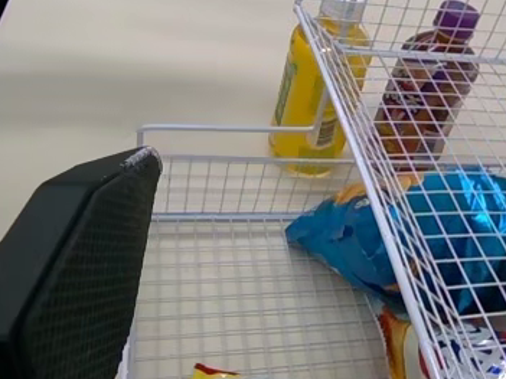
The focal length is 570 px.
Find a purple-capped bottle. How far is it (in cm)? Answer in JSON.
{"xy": [425, 91], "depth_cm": 40.5}
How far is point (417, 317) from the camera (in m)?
0.156
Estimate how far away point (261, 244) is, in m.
0.379
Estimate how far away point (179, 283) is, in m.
0.344
